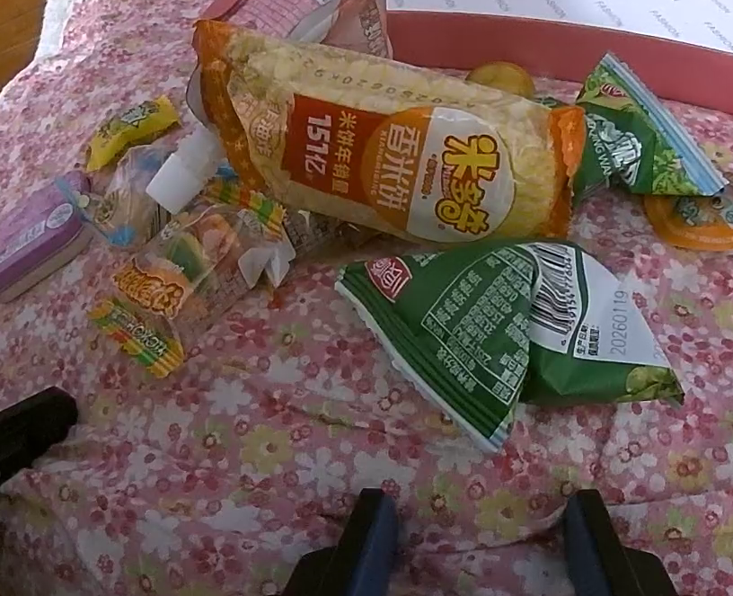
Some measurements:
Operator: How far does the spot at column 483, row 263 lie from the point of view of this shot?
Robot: Approximately 11 centimeters
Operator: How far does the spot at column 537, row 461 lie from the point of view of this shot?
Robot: Approximately 11 centimeters
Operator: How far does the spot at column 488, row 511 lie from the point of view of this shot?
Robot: Approximately 10 centimeters
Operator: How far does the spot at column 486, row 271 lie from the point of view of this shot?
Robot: Approximately 11 centimeters
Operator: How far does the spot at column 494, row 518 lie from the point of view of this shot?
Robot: Approximately 10 centimeters
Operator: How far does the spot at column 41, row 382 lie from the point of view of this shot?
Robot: Approximately 16 centimeters
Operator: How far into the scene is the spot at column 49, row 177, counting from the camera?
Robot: Approximately 24 centimeters
